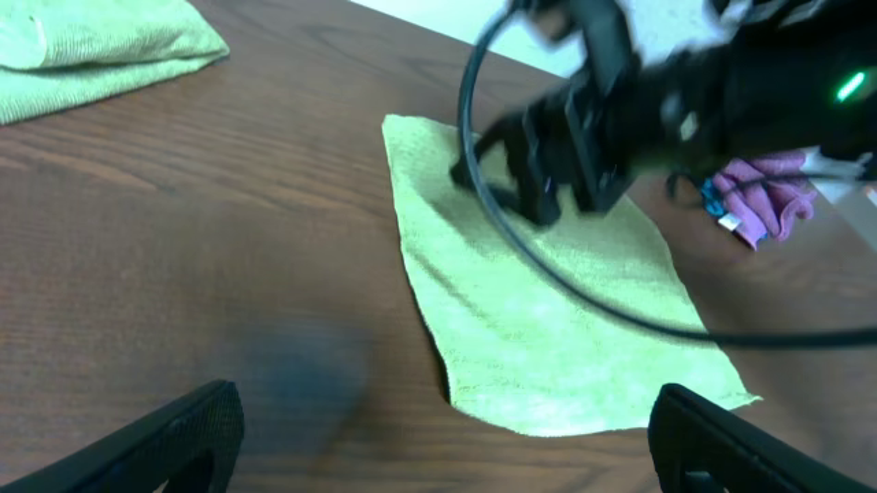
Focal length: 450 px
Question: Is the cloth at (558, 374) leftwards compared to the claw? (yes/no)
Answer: No

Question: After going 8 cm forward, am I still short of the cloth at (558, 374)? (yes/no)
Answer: Yes

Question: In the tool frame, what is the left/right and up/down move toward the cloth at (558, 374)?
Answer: Right by 8.4 cm, then down by 14.9 cm

